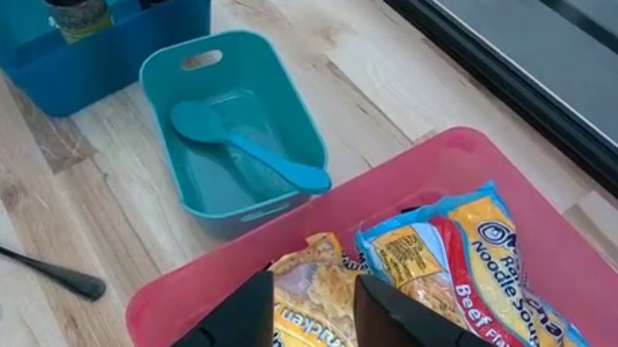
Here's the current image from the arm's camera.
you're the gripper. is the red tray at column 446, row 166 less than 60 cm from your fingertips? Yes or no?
yes
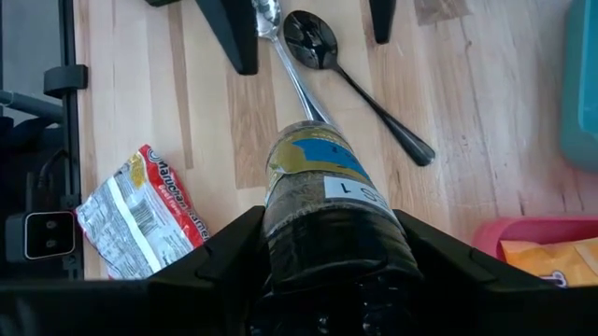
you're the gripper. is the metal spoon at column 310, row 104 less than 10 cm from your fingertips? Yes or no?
no
